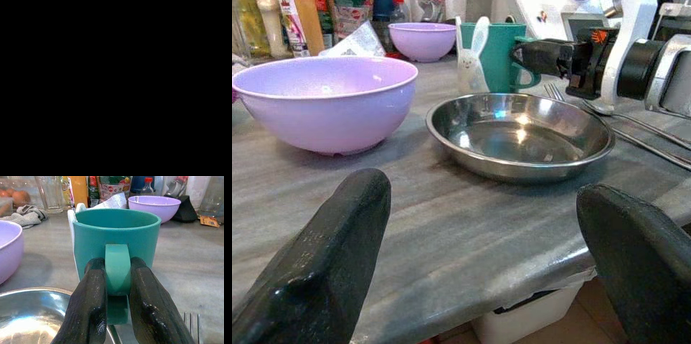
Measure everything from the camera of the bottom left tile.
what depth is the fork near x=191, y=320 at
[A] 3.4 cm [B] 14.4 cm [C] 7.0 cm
B
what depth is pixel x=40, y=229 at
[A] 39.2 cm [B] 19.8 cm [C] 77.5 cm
A
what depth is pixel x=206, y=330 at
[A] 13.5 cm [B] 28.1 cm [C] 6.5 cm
A
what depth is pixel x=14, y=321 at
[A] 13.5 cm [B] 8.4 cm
A
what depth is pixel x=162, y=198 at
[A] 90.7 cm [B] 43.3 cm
B
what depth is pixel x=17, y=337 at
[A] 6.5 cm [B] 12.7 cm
B
